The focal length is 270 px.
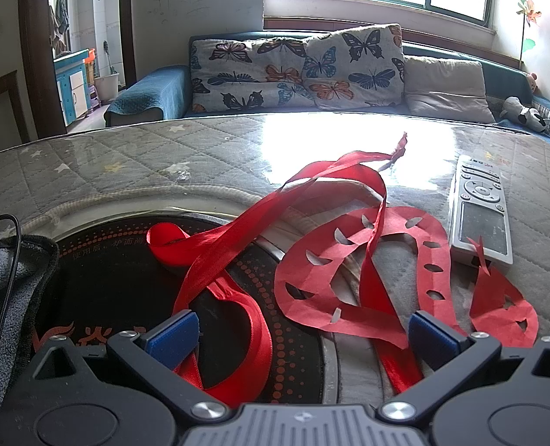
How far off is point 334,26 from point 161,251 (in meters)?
1.521

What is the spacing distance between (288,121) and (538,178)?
41.1 cm

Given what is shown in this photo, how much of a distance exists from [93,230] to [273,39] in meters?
1.079

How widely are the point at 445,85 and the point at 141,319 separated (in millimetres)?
1421

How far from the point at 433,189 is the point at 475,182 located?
0.156 ft

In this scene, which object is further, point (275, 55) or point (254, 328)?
point (275, 55)

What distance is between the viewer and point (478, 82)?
1052mm

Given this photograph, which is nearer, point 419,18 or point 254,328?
point 254,328

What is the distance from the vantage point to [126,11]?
907 mm

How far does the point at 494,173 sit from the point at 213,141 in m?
0.358

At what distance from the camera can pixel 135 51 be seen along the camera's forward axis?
1069mm

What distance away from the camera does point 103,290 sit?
17.0 cm

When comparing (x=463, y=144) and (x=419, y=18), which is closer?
(x=463, y=144)

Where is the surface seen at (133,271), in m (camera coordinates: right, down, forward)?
(-0.102, 0.034, 0.184)

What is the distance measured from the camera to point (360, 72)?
3.244 feet

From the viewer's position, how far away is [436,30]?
1326 mm

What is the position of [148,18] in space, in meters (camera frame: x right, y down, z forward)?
(-0.618, -0.931, 0.976)

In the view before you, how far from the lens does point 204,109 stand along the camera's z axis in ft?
3.389

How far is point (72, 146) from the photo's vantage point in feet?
1.232

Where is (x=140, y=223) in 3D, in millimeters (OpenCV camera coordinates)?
(-113, 1, 221)

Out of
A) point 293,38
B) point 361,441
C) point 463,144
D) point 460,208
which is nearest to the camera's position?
point 361,441

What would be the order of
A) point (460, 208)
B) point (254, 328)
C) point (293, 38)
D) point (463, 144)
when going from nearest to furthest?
point (254, 328)
point (460, 208)
point (463, 144)
point (293, 38)

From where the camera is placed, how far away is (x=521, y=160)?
1.101 feet
